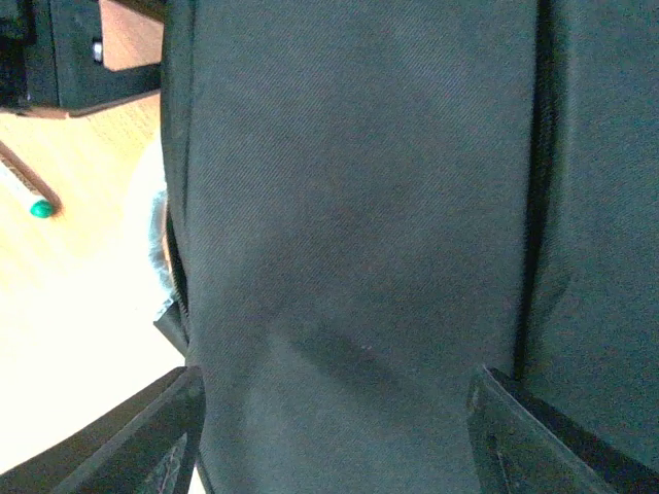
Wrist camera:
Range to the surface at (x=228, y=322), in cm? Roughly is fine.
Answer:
~13 centimetres
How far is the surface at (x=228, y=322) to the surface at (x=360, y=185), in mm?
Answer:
~62 millimetres
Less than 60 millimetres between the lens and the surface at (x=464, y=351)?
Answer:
no
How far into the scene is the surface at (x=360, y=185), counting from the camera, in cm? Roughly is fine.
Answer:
~13 centimetres
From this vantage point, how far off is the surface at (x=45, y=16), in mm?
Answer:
~126 millimetres
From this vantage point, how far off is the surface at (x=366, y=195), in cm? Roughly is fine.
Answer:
~13 centimetres
